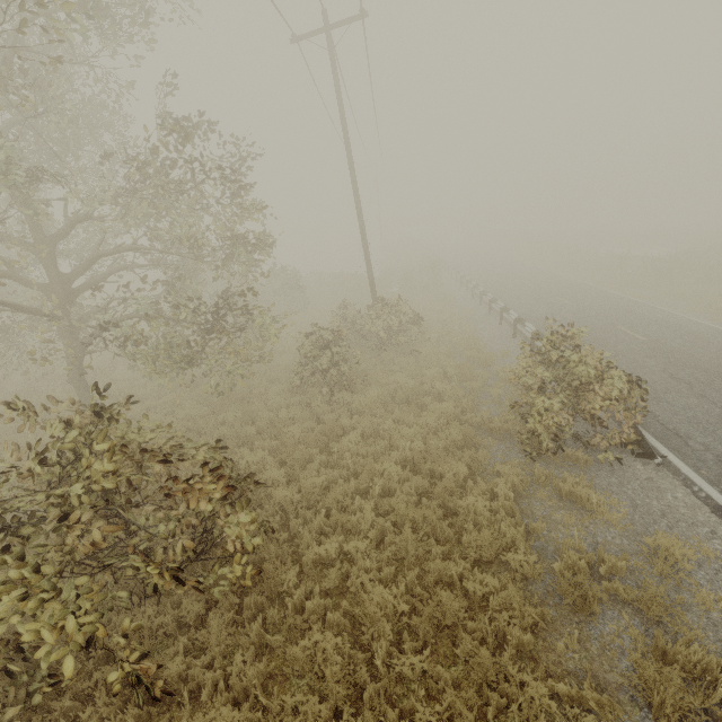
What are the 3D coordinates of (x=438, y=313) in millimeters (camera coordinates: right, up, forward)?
(4418, 2741, 20641)

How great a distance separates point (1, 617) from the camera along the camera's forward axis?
366cm

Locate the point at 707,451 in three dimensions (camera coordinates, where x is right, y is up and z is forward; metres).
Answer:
(7.32, -1.92, 7.62)

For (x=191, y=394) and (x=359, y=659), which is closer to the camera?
(x=359, y=659)

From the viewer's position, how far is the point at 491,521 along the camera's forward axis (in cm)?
657

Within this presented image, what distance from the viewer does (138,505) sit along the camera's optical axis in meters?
5.23

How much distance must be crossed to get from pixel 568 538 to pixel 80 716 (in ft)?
24.3

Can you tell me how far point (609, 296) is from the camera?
2020cm

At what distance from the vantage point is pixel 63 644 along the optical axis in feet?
16.8

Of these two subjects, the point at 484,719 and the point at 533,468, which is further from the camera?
the point at 533,468

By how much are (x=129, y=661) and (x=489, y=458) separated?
7.15 metres

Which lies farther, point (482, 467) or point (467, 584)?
point (482, 467)

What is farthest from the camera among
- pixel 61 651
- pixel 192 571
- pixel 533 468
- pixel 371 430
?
pixel 371 430

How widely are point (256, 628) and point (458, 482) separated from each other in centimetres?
455

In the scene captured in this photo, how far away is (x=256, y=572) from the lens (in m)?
5.32

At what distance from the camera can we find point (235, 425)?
32.2 ft

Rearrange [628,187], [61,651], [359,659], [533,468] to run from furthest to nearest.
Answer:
[628,187]
[533,468]
[359,659]
[61,651]

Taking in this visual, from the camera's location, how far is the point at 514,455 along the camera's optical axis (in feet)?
27.4

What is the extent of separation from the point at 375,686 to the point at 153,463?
153 inches

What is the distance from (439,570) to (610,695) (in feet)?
7.72

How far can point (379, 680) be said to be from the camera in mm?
4660
